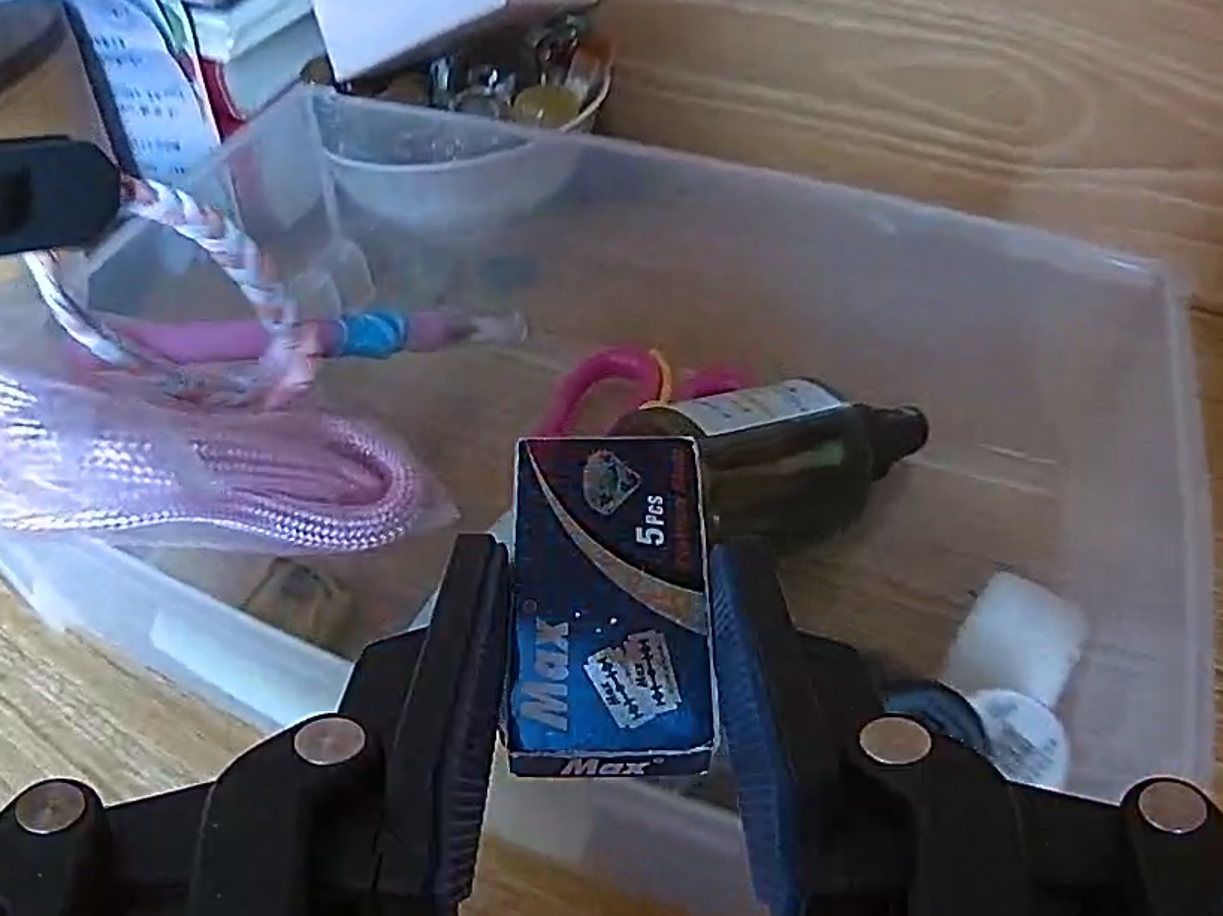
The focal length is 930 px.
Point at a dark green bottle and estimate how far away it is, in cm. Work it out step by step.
Pixel: (796, 458)
Edge pixels: (762, 387), (789, 546)
Apparent size = √((789 - 762)² + (546 - 387)²) = 161 px
Actual size ≈ 3.6 cm
Distance from the camera = focal length × actual size / apparent size = 930 × 3.6 / 161 = 20.8 cm
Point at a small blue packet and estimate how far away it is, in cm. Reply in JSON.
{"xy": [613, 694], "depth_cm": 11.1}
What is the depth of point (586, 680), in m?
0.112
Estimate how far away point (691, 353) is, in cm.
27.5
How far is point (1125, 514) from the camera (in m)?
0.182
